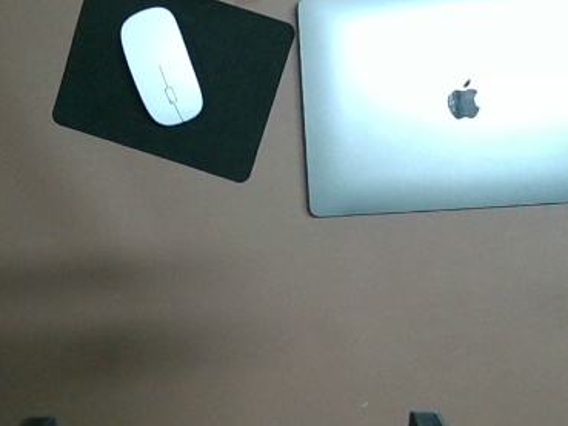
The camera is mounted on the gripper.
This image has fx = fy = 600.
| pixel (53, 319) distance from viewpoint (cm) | 62.3 |
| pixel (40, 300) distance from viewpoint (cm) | 62.1 |
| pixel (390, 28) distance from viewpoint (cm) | 56.5 |
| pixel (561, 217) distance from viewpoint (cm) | 59.3 |
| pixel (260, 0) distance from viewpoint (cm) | 57.2 |
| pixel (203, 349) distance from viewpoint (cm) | 62.3 |
